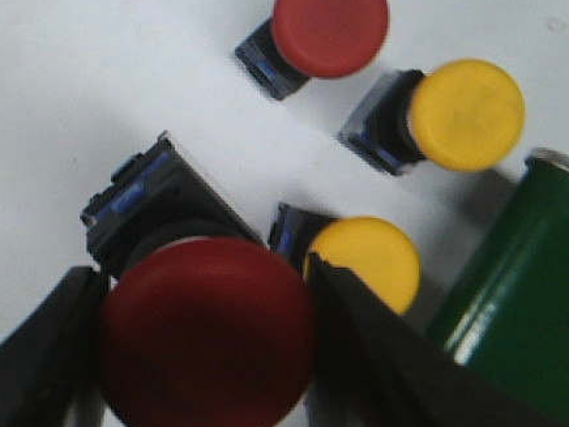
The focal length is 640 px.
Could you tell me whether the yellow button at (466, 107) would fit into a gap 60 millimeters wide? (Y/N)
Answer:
Y.
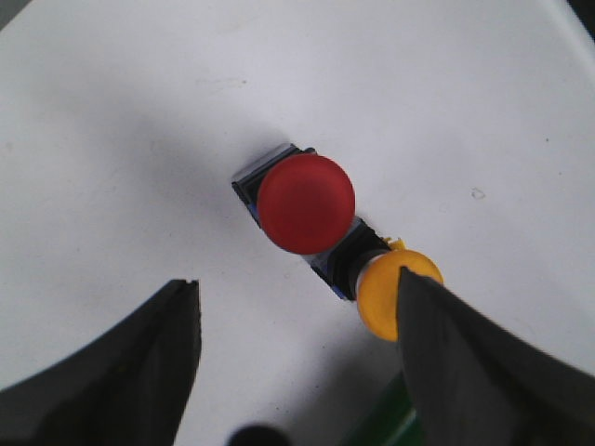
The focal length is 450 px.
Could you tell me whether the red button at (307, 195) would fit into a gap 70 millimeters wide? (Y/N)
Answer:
Y.
